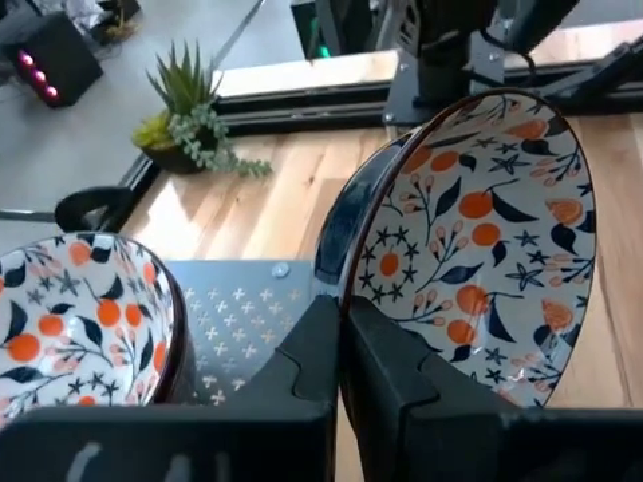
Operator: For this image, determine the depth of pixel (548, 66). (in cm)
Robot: Pixel (548, 66) sits about 50.6 centimetres away.
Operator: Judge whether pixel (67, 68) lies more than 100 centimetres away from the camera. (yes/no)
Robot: Yes
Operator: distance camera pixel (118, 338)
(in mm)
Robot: That's 196 millimetres.
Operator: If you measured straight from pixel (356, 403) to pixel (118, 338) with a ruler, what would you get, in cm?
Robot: They're about 14.9 centimetres apart.
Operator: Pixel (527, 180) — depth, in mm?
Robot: Approximately 162 millimetres.
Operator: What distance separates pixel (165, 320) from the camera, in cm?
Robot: Its depth is about 17.1 centimetres.
